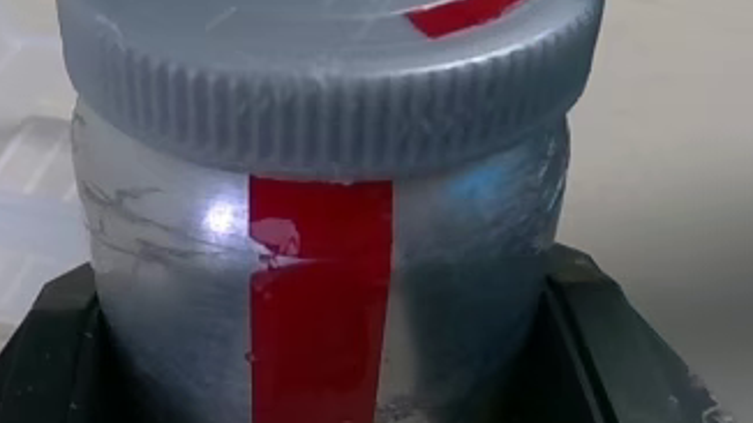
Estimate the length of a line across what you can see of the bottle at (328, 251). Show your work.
Physical size ≈ 4.5 cm
Edge pixels: (93, 251), (546, 251)
Apparent size = 546 - 93 = 453 px
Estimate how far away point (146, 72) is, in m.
0.071
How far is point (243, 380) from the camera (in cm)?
8.6
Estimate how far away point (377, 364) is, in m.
0.084
